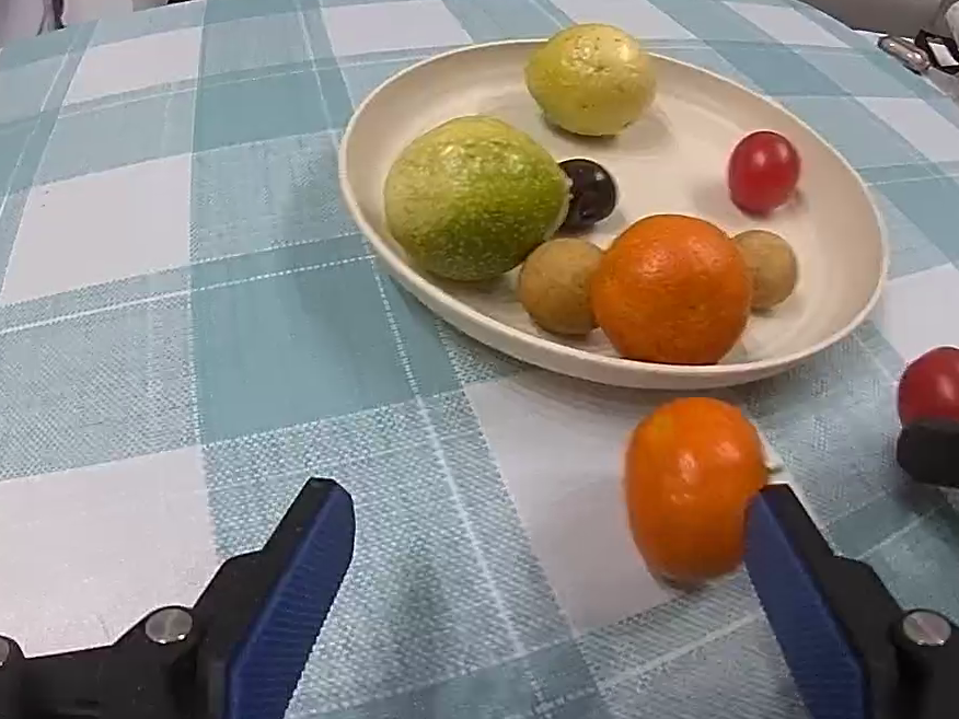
(1) To push the green fruit at pixel (471, 197) closer to the orange at pixel (672, 286), which way in the camera image should the gripper shove it, right or left?
Solution: right
(2) Going straight to the green fruit at pixel (471, 197) from the orange at pixel (672, 286), does the wrist move toward the image's right or left side?
Solution: left
